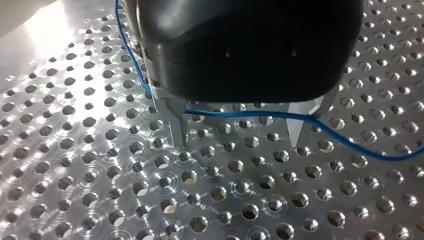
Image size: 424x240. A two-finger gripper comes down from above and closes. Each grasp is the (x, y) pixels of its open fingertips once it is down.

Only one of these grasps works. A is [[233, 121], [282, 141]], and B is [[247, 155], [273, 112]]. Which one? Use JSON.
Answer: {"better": "B", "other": "slips"}

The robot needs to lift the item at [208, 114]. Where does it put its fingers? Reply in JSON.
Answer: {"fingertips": [[248, 152], [265, 111]]}

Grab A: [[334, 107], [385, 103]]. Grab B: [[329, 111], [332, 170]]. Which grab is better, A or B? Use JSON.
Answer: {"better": "B", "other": "misses"}

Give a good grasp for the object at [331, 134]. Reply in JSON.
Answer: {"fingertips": [[307, 142], [362, 137]]}

